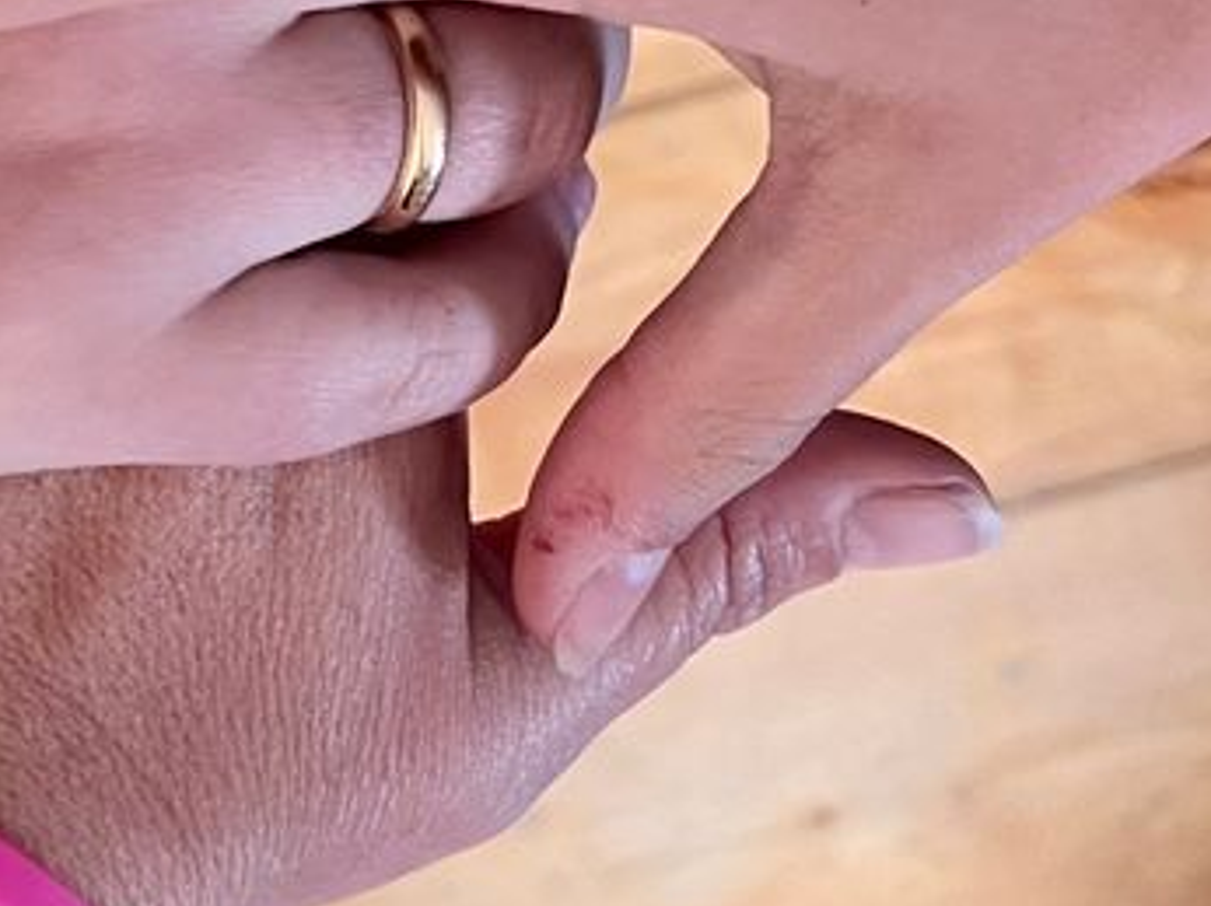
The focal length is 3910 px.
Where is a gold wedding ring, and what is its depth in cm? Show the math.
Location: (414, 117)
Edges: (404, 232), (414, 8)
Size in the image = sqrt((414 - 404)^2 + (232 - 8)^2) = 224 px
Actual size: about 2.0 cm
Depth = focal length * actual size / size in the image = 3910 * 2.0 / 224 = 34.9 cm
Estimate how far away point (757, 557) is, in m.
0.365
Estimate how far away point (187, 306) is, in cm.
34.2
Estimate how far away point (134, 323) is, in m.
0.339
